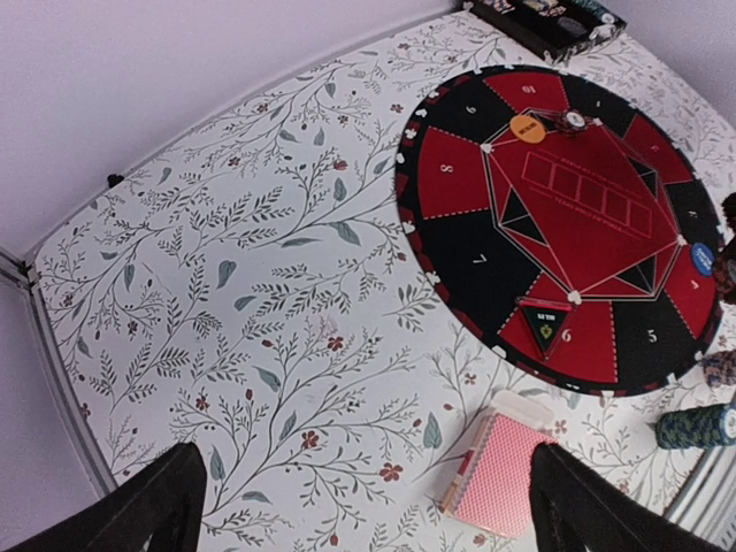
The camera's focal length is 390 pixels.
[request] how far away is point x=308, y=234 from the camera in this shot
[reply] Maybe 15.6 in.
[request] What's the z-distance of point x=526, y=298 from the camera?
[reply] Its depth is about 14.4 in.
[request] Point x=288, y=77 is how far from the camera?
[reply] It's 19.7 in away.
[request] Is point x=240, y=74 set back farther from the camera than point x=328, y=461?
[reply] yes
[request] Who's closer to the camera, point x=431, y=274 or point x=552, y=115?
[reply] Point x=431, y=274 is closer to the camera.
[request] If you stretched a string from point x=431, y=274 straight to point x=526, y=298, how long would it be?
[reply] About 3.9 in, straight-line.
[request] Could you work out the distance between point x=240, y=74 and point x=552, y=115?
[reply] That's roughly 16.9 in.
